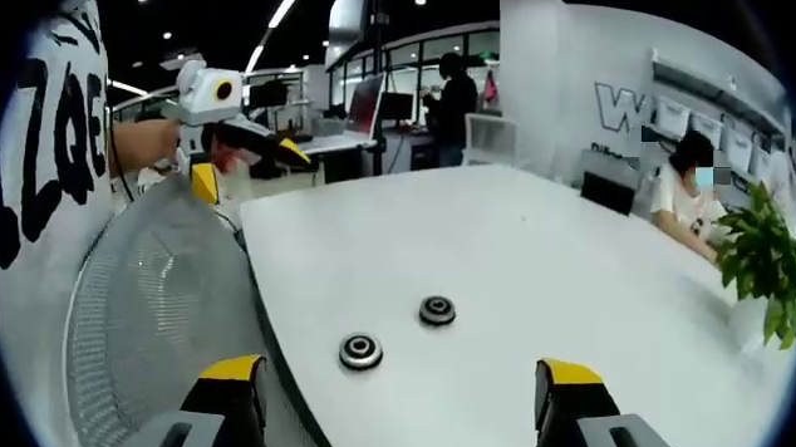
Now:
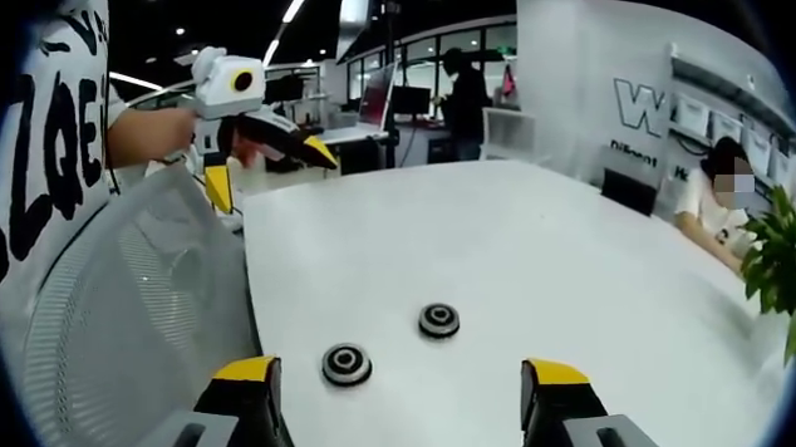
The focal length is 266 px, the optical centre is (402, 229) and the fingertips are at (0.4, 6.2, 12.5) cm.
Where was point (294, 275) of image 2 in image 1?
[299, 272]
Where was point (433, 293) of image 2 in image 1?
[430, 286]
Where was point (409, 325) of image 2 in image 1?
[411, 315]
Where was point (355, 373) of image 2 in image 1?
[369, 358]
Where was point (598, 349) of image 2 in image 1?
[583, 337]
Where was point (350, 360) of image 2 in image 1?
[365, 347]
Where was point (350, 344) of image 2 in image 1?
[363, 333]
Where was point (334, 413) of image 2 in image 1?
[352, 395]
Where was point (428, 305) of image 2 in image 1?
[427, 298]
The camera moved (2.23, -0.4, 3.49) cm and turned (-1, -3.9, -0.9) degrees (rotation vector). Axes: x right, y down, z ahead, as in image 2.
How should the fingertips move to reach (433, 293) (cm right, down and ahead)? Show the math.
In image 1: (430, 286)
Lens distortion: small
Corrected for the turn = (430, 286) rotated by (1, 3.9, 0.9) degrees = (447, 282)
Shift in x = 447 - 433 = 14 px
Pixels from centre = 447 - 402 = 45 px
Depth = (focal length * move right - pixels from centre * move ahead) / shift = (266 * 2.23 - 45 * 3.49) / 14 = (593.18 - 157.05) / 14 = 436.13 / 14 = 31.2 cm
Right of the camera ~ 3.8 cm
Down from the camera ~ 7.7 cm
From the fingertips = (right, down, depth) - fingertips = (3.8, 7.7, 31.2) - (0.4, 6.2, 12.5) = (3.4, 1.5, 18.7) cm
If I closed now, would that point be between the fingertips? no
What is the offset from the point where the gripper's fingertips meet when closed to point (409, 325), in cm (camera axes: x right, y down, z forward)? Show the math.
In image 1: (411, 315)
Lens distortion: small
Corrected for the turn = (411, 315) rotated by (1, 3.9, 0.9) degrees = (428, 311)
Shift in x = 428 - 409 = 19 px
Pixels from centre = 428 - 402 = 26 px
Depth = (focal length * move right - pixels from centre * move ahead) / shift = (266 * 2.23 - 26 * 3.49) / 19 = (593.18 - 90.74) / 19 = 502.44 / 19 = 26.4 cm
Right of the camera ~ 0.8 cm
Down from the camera ~ 10.1 cm
From the fingertips = (right, down, depth) - fingertips = (0.8, 10.1, 26.4) - (0.4, 6.2, 12.5) = (0.4, 3.9, 13.9) cm
If I closed now, would that point be between the fingertips? no
